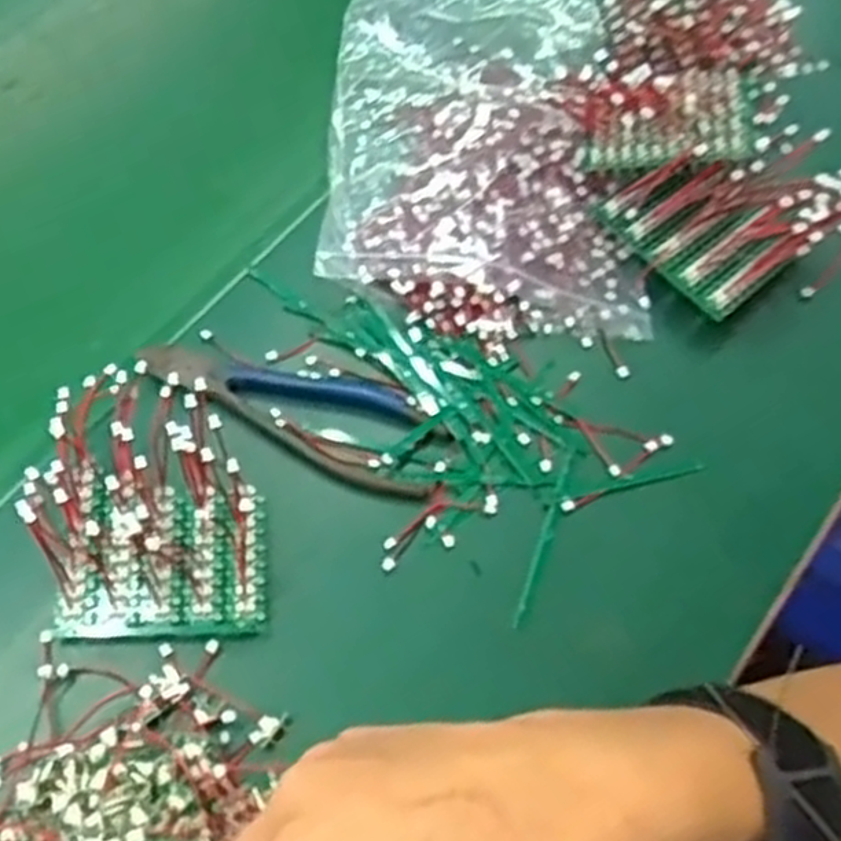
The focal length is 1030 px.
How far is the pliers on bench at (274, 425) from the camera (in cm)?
48.3
